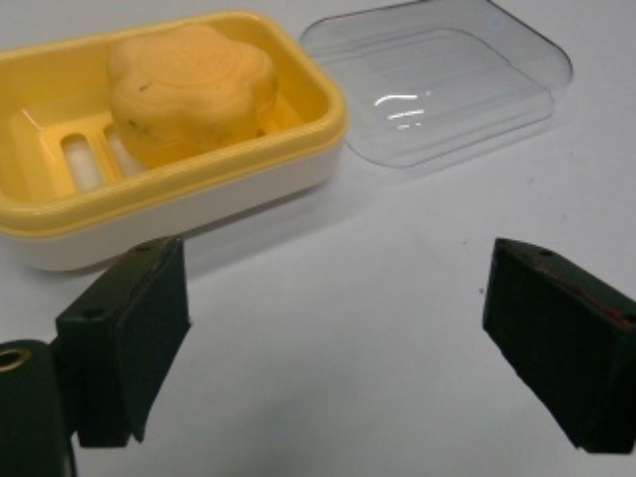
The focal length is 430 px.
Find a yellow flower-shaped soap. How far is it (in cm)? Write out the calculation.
Pixel: (193, 78)
Endpoints: (112, 109), (275, 71)
Apparent size = √((275 − 112)² + (109 − 71)²) = 167 px
True size ≈ 6.1 cm
Depth = focal length × true size / apparent size = 430 × 6.1 / 167 = 15.7 cm
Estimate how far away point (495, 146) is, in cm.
21.2
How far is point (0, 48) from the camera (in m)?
0.228
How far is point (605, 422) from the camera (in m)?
0.066
